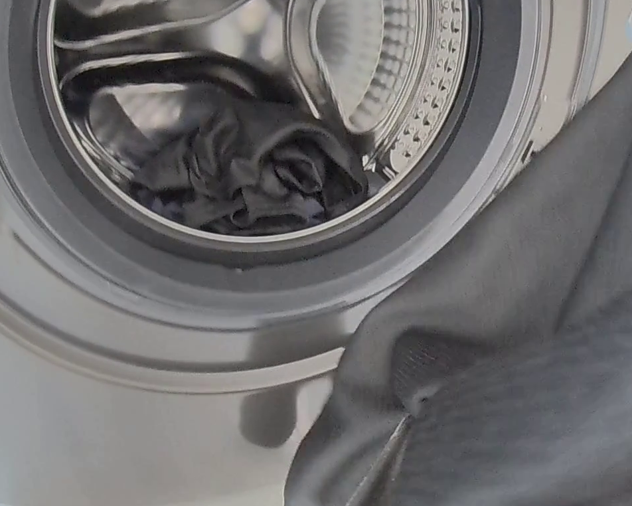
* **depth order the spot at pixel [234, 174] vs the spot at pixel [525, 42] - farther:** the spot at pixel [234, 174]
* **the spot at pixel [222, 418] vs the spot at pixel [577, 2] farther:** the spot at pixel [222, 418]
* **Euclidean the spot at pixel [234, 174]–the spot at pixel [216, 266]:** 0.082m
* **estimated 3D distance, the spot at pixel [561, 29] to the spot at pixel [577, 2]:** 0.025m
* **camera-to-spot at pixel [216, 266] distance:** 0.257m
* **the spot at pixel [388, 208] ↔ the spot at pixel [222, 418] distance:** 0.231m
